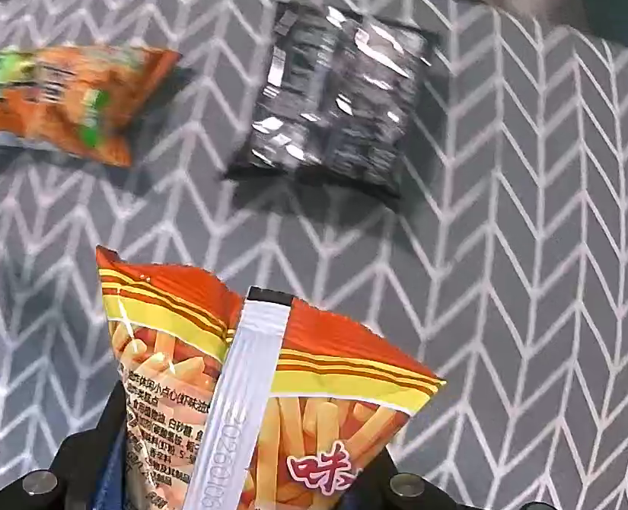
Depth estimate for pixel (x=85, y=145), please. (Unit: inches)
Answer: around 8 inches
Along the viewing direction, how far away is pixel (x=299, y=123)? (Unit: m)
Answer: around 0.21 meters
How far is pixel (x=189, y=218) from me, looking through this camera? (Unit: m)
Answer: around 0.23 meters
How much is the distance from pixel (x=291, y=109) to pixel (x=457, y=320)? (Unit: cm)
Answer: around 13 centimeters
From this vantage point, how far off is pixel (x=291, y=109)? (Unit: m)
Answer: around 0.21 meters
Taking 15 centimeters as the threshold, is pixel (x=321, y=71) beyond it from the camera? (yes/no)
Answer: yes
